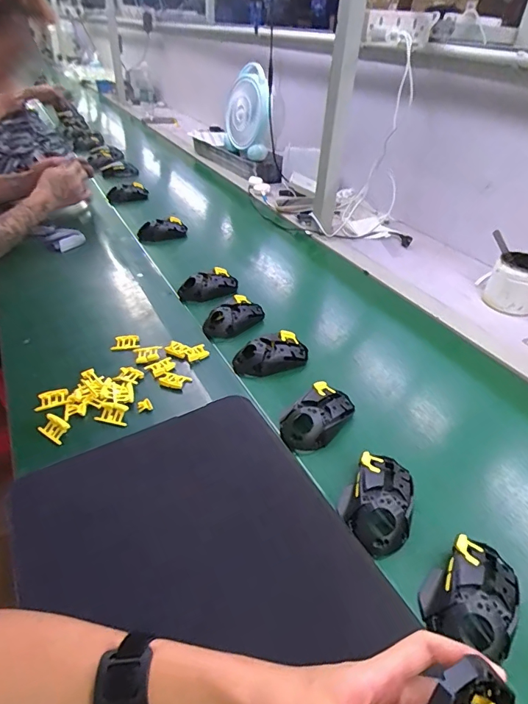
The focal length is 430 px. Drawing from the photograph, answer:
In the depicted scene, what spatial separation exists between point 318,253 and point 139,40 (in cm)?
187.2

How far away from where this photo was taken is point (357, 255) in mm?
1031

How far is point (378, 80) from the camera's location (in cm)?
116.5

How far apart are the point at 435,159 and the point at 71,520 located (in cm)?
100.3

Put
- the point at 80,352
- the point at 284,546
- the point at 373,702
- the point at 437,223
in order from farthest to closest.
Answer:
1. the point at 437,223
2. the point at 80,352
3. the point at 284,546
4. the point at 373,702

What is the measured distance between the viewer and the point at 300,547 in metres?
0.46

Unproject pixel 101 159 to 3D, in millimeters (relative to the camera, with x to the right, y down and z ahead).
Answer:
(-535, -632, 1412)

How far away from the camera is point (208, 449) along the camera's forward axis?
0.51 meters

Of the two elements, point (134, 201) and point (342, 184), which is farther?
point (342, 184)

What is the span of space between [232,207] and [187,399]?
1016 mm

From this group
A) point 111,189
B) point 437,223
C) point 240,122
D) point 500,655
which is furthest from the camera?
point 240,122

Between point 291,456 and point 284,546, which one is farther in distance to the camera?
point 291,456

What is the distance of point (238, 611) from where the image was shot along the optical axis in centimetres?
43.9

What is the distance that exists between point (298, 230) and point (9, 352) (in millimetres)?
762

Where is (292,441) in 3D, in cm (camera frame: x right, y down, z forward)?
(3.5, 11.1, 53.3)

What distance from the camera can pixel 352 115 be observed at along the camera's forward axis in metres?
1.23

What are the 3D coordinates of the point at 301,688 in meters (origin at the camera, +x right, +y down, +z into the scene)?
(0.023, 0.209, 0.266)

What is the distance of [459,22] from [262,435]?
1.10m

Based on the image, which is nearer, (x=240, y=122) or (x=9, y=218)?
(x=9, y=218)

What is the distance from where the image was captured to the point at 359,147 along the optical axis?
1.34 metres

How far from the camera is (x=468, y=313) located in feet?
2.73

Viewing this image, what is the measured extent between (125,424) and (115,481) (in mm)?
93

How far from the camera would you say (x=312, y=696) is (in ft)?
0.85
